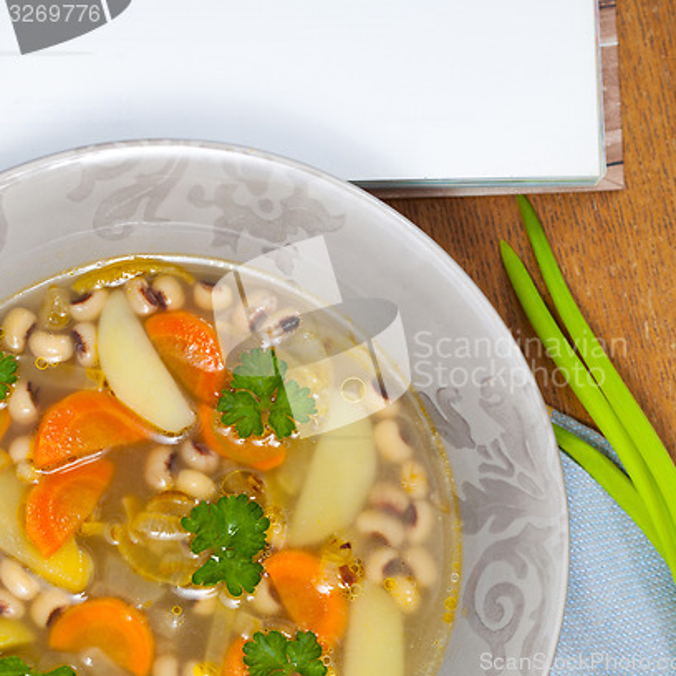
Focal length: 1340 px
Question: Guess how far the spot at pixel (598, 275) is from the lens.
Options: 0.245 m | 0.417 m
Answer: 0.417 m

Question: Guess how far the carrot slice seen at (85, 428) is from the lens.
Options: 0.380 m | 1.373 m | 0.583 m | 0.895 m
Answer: 0.380 m

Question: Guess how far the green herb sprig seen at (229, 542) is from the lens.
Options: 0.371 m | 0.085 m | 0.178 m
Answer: 0.371 m

